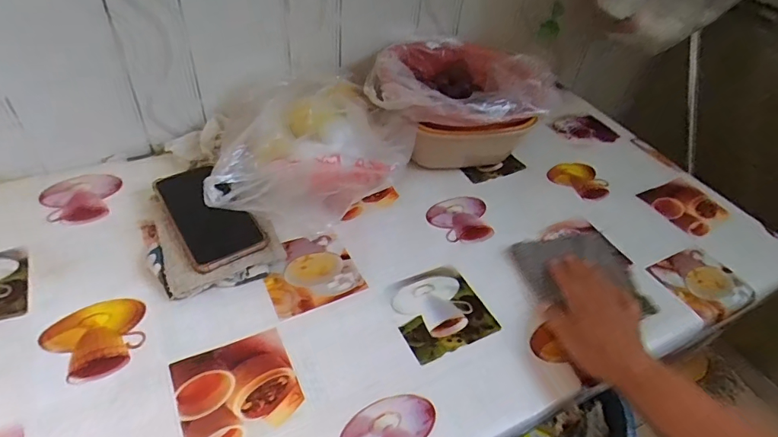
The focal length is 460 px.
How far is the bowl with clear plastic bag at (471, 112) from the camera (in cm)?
66.6
